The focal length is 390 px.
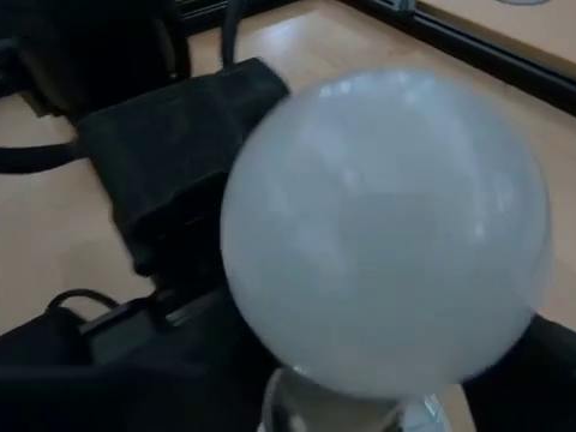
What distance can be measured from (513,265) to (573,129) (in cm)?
28.7

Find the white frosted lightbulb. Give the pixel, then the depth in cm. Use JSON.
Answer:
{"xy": [385, 228], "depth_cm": 6.0}

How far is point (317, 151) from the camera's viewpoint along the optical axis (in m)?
0.07

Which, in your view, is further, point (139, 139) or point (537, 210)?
point (139, 139)

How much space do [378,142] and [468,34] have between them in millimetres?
373

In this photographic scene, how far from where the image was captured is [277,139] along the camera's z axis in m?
0.07

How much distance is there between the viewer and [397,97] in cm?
6.8

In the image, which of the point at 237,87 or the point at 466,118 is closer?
the point at 466,118

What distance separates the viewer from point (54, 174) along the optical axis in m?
0.32

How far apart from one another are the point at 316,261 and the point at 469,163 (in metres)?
0.03

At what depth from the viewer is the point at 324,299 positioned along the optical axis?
0.202 feet

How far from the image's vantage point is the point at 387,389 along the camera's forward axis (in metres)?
0.06

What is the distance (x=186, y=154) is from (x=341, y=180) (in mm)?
65

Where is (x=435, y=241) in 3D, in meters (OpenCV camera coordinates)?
(0.023, 0.004, 0.059)

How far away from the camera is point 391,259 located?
0.195 ft

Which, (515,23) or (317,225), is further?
(515,23)

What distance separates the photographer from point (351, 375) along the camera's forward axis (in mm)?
62

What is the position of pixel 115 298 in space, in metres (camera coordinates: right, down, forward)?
(-0.100, 0.048, 0.238)
